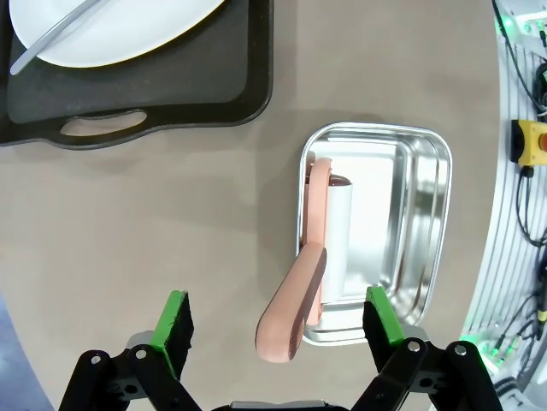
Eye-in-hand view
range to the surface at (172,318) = 11.7 cm
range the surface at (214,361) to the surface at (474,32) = 46.2 cm
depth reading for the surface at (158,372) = 8.7 cm
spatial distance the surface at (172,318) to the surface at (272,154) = 17.6 cm
